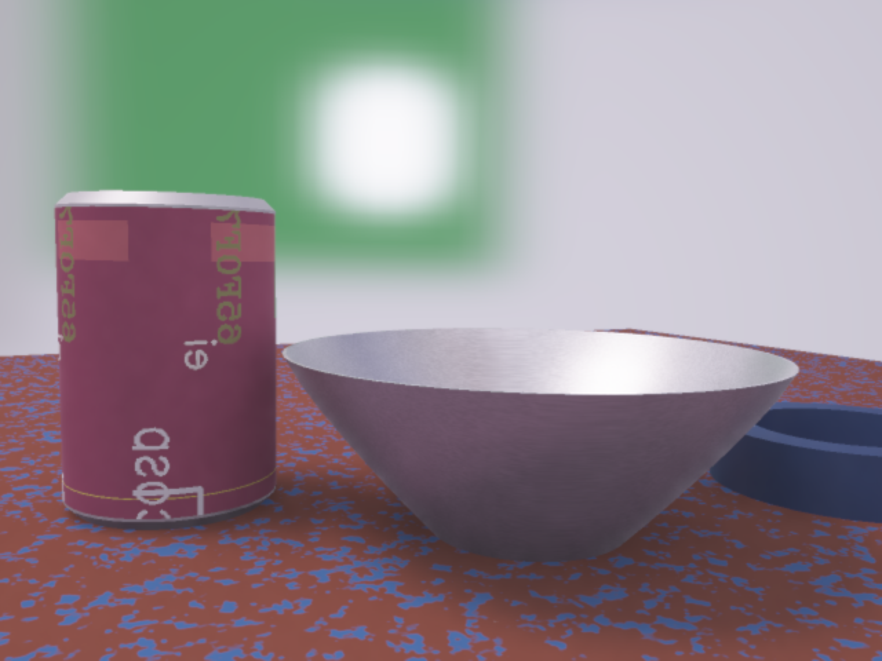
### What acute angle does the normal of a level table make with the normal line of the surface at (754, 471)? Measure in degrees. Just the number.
90

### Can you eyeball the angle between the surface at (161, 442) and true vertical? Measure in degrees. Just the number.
0

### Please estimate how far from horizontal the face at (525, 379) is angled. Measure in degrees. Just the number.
52

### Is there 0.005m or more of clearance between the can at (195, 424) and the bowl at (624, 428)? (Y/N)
Y

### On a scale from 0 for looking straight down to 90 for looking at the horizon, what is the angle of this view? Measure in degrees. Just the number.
84

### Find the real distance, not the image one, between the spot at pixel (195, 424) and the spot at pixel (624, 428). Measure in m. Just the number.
0.141

